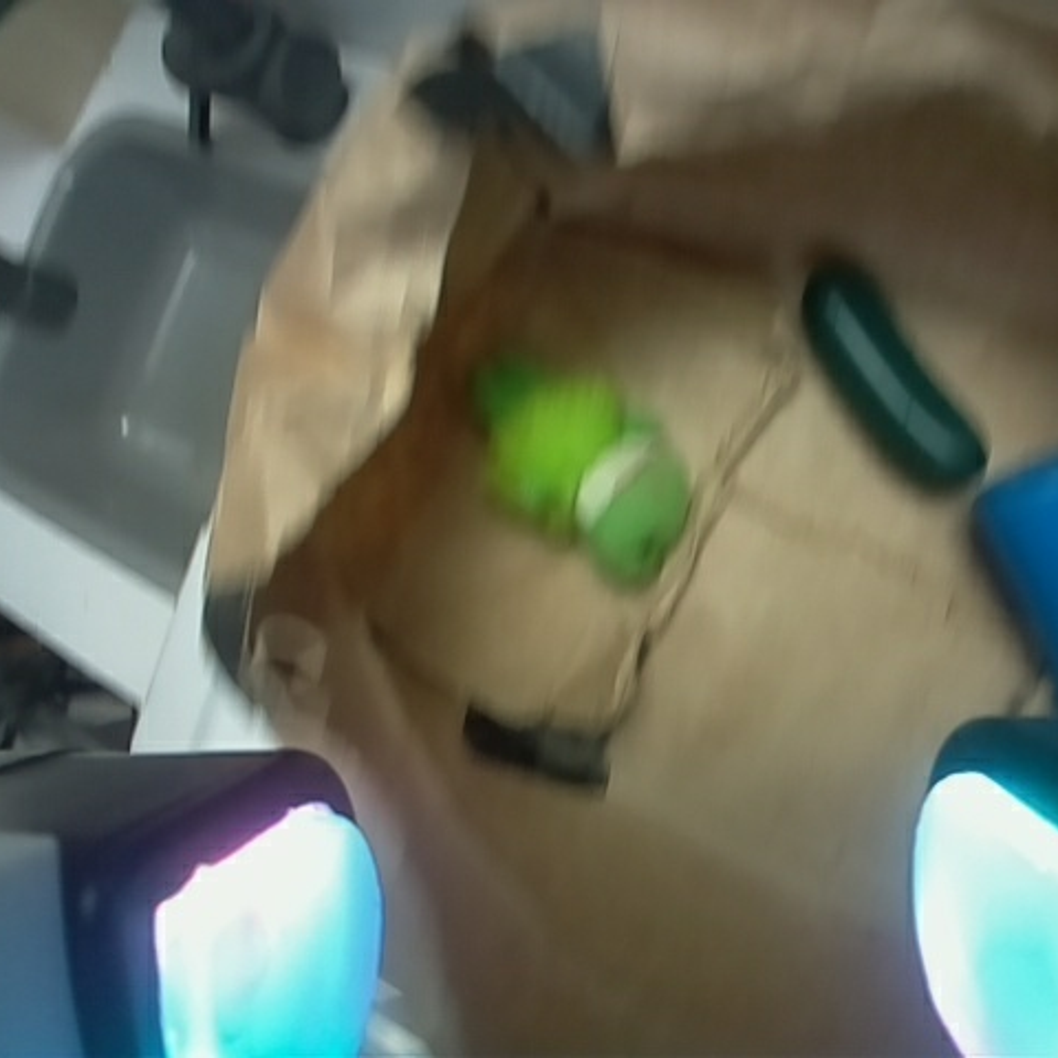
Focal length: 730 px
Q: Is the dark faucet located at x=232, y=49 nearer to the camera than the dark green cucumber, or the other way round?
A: The dark green cucumber
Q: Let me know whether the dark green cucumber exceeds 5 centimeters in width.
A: No
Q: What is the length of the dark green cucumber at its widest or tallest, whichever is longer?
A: 7.3 centimeters
